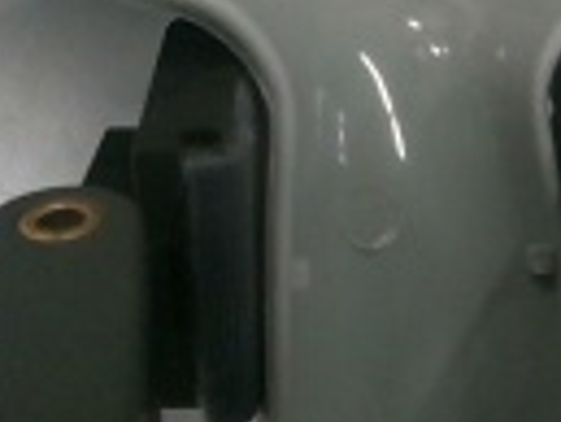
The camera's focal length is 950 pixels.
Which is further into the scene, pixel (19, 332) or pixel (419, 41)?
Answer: pixel (419, 41)
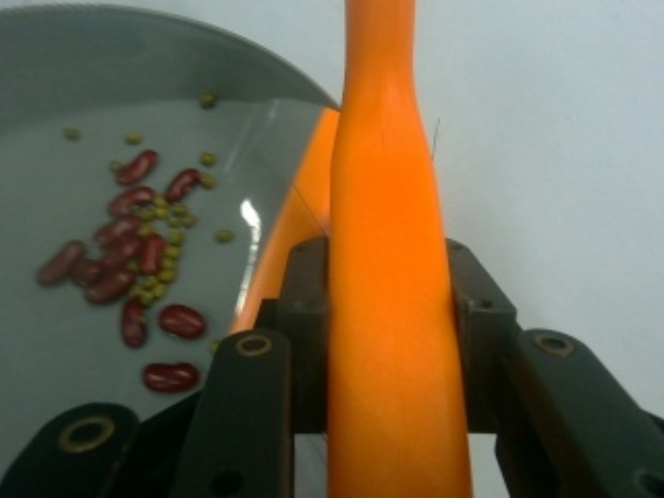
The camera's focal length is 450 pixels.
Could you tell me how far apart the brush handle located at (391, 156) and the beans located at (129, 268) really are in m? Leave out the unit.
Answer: 0.100
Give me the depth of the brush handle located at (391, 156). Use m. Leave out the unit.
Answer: 0.096
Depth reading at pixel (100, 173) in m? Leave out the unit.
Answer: 0.165
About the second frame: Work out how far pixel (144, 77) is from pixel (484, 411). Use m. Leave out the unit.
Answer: 0.172
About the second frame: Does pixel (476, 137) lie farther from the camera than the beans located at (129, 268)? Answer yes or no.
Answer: yes
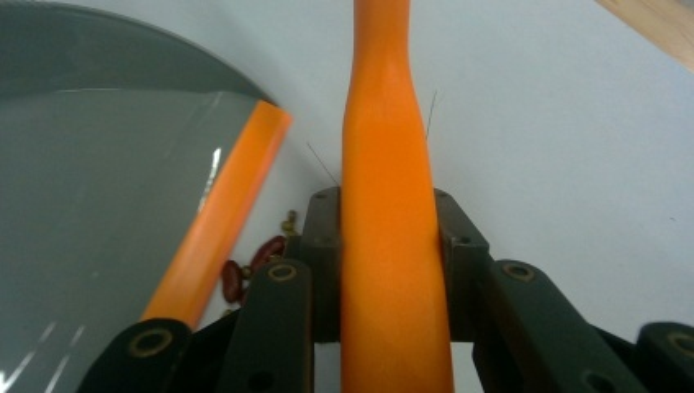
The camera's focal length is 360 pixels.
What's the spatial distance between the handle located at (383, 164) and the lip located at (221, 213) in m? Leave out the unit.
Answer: 0.076
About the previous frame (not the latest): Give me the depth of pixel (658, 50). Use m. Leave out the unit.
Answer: 0.210
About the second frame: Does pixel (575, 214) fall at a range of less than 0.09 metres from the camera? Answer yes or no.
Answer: no
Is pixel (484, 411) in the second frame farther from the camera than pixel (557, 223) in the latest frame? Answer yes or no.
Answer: no
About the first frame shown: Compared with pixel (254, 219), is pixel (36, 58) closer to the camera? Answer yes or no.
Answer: no
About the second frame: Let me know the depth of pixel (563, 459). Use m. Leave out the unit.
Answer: 0.053
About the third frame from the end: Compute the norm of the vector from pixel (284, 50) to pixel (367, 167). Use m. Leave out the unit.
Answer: 0.014
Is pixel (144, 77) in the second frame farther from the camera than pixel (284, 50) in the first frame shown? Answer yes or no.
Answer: yes
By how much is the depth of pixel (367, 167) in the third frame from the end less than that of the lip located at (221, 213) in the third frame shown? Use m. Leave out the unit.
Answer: 0.050
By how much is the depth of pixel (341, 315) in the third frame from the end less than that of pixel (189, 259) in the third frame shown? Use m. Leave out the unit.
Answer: 0.046
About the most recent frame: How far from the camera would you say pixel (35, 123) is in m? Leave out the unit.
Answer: 0.154
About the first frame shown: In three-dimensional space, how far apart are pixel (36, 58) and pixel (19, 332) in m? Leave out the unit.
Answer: 0.053
